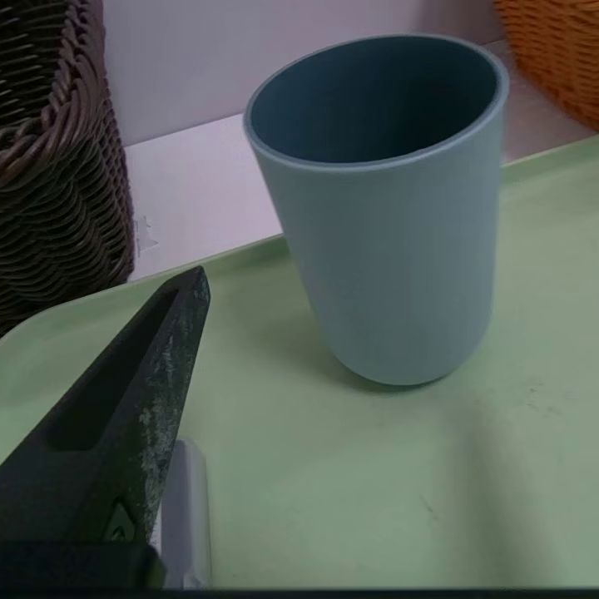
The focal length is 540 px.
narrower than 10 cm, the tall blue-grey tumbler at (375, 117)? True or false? True
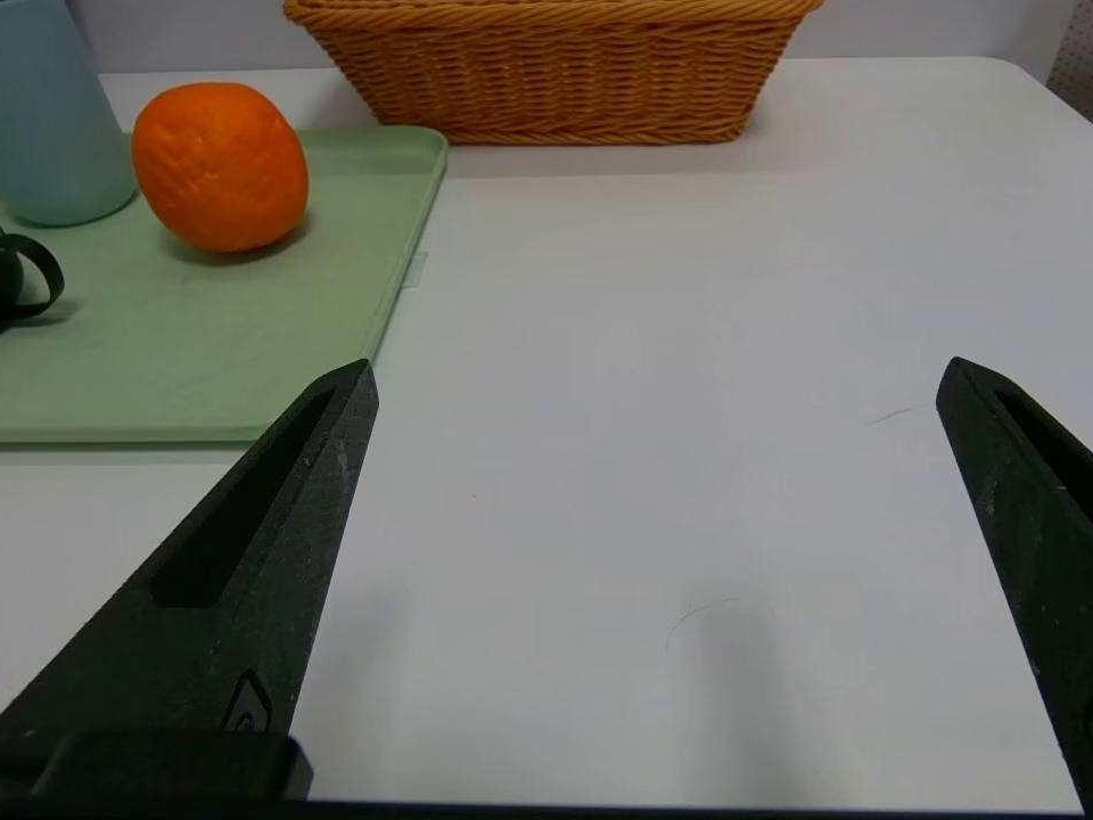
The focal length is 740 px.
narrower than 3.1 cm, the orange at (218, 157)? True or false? False
